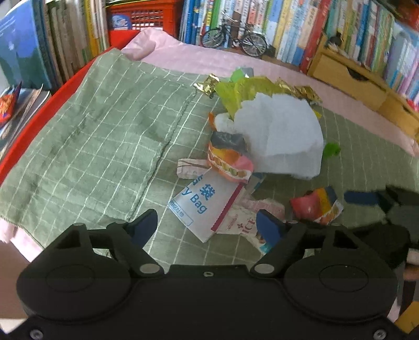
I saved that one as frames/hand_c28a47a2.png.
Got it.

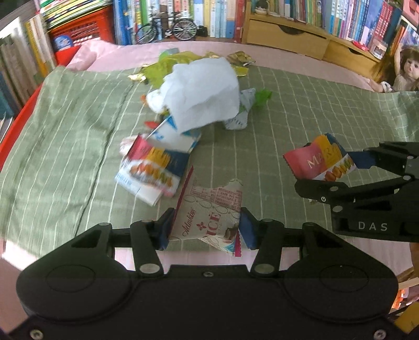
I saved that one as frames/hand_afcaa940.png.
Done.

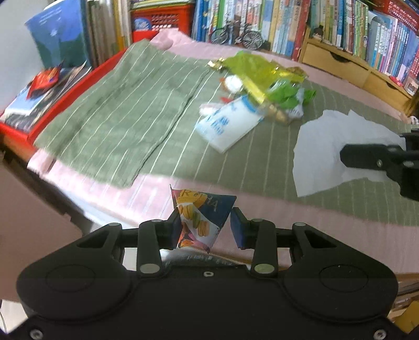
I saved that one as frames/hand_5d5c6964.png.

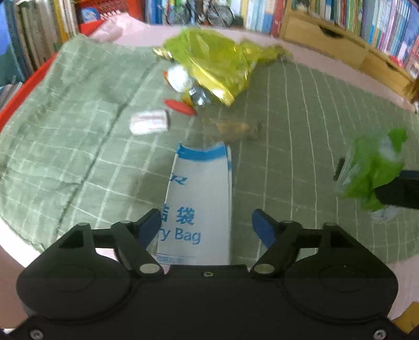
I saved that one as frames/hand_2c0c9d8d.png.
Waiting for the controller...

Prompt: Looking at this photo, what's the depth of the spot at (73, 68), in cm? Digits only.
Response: 26.6

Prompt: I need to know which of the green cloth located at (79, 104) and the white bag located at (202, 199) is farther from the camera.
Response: green cloth

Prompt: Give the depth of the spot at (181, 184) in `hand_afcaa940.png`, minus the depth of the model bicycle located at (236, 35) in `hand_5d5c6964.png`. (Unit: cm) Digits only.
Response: -30.1

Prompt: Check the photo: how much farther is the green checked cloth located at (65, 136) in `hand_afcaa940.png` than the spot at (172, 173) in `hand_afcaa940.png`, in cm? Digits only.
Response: 4.5

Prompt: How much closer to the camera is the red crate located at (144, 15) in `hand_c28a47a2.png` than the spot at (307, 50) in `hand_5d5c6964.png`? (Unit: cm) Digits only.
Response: 8.1

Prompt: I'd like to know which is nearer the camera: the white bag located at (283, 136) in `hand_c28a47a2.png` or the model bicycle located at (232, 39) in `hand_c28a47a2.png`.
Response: white bag

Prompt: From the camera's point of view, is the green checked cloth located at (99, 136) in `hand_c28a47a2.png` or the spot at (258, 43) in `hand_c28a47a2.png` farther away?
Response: spot at (258, 43) in `hand_c28a47a2.png`

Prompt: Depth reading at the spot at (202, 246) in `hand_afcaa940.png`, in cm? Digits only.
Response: 19.8

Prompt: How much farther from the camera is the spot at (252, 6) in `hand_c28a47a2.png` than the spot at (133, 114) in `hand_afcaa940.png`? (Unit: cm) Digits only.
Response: 6.8

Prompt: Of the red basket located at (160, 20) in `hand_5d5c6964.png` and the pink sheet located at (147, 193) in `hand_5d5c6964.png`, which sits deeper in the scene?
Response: red basket

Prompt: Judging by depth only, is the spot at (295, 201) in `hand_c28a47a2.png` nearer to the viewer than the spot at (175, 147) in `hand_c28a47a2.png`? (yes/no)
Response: Yes.

